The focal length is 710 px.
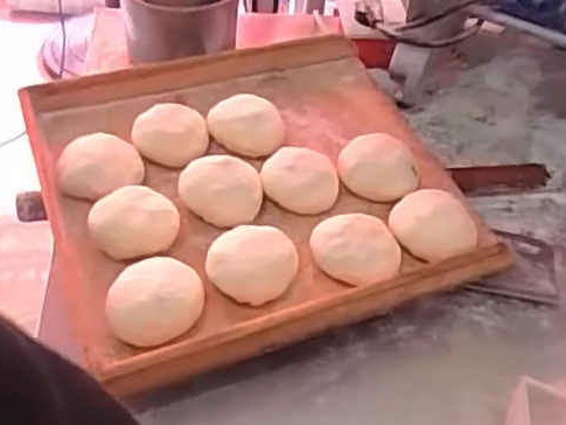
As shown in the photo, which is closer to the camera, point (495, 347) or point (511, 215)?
point (495, 347)

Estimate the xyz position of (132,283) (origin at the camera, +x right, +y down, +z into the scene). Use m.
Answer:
(-0.121, 0.057, 0.571)

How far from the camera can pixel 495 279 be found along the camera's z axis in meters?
0.678

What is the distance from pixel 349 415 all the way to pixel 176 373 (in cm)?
15.0

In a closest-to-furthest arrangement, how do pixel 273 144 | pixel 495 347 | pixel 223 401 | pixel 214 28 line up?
pixel 223 401 → pixel 495 347 → pixel 273 144 → pixel 214 28

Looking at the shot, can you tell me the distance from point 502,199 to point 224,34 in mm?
383

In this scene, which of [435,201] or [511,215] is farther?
[511,215]

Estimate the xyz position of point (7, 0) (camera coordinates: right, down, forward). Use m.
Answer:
(-0.898, -0.691, 2.336)

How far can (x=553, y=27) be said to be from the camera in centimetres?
81.0

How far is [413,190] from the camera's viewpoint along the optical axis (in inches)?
26.80

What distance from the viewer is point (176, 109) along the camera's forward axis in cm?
73.3

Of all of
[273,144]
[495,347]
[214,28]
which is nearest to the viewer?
[495,347]

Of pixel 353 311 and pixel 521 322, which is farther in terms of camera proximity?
pixel 521 322

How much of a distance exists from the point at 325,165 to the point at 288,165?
35 mm

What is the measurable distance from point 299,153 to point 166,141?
13.2 cm

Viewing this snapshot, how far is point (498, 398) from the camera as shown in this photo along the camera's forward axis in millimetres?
601

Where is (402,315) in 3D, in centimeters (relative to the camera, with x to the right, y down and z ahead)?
(11.1, 9.6, 65.4)

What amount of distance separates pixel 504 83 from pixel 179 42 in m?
0.405

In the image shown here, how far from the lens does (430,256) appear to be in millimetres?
635

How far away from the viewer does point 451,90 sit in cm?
86.4

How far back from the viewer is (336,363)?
61.4cm

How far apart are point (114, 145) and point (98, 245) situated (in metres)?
0.119

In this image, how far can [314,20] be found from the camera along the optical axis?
3.230 feet
